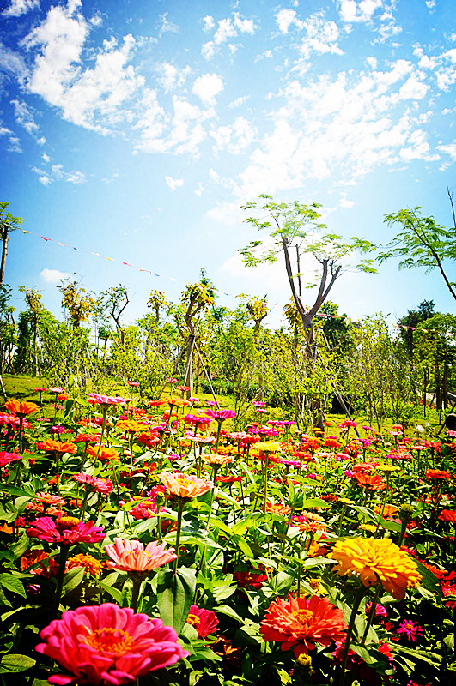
- Sanity check: how long is the yellow flower seen at 377,563 really, in centimeters? Round it. Digits only.
= 8
- How far away does the pink flower seen at 65,531 sit from the point where this was shot, in centimeters? Round it. Digits only.
= 39
- how long is the thing, the pink flower seen at 65,531
Answer in centimeters. Round it. Digits only.
= 8
- From end to end, how long is the red flower seen at 303,623, in centimeters? Round it. Digits only.
= 8
